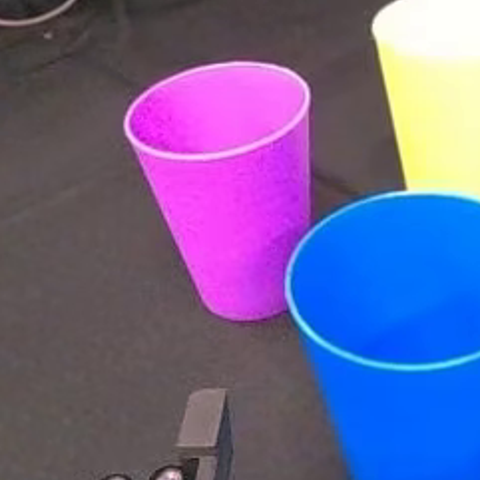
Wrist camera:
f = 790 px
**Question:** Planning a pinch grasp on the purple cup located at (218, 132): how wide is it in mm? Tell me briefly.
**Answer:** That'd be about 53 mm.

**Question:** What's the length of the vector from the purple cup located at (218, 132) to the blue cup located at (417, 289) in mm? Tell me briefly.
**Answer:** It comes to 108 mm.

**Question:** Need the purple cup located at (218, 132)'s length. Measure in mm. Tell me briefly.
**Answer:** About 93 mm, I think.

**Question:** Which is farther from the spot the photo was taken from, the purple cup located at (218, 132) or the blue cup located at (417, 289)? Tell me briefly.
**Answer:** The purple cup.

